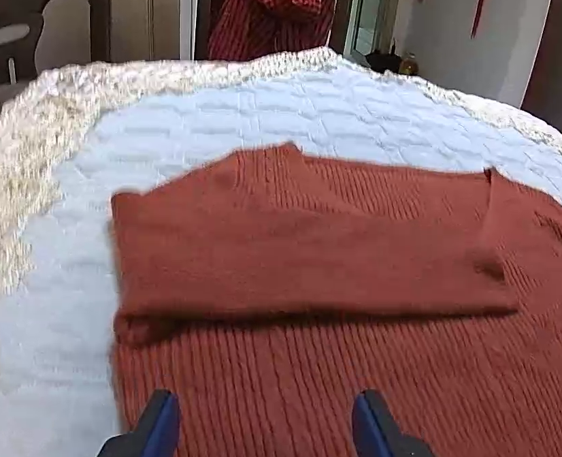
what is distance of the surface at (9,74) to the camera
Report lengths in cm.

63.1 cm

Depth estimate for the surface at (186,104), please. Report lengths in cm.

41.1 cm

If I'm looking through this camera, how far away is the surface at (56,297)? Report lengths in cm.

19.2 cm

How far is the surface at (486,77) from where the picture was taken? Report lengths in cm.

219.0 cm

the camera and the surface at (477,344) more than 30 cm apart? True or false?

False

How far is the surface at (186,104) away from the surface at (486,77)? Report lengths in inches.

92.8 in

